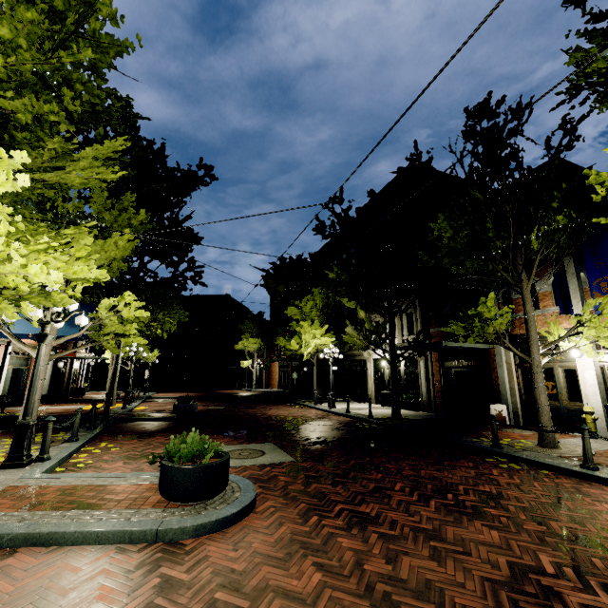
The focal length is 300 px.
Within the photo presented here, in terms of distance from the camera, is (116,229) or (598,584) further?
(116,229)

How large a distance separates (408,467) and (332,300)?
49.4ft

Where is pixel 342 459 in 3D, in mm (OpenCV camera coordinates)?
(925, 3734, 7309)

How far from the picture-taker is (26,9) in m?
3.60

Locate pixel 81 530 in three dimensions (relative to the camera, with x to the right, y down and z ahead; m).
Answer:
(-2.62, 2.67, 3.58)

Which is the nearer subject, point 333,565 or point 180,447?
point 333,565

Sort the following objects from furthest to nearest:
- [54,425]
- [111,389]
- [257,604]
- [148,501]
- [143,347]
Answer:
1. [143,347]
2. [111,389]
3. [54,425]
4. [148,501]
5. [257,604]

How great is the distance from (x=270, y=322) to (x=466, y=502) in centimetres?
4117

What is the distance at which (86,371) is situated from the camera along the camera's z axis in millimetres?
43031

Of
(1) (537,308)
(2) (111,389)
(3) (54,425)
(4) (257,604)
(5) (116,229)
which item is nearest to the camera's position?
(4) (257,604)

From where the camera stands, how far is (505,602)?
271 centimetres

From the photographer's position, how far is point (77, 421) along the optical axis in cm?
827

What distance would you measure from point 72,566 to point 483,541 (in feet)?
15.2

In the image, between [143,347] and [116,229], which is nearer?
[116,229]

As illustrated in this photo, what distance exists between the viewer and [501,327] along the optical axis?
8570 millimetres

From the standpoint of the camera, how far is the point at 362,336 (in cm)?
1412

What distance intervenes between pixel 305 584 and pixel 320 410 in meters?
14.8

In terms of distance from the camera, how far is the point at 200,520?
12.7ft

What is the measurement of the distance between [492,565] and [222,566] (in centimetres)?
287

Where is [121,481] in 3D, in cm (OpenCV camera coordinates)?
(-316, 306, 525)

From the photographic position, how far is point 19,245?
3359 mm

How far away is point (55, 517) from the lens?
391 cm

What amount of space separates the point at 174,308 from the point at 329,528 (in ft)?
53.3
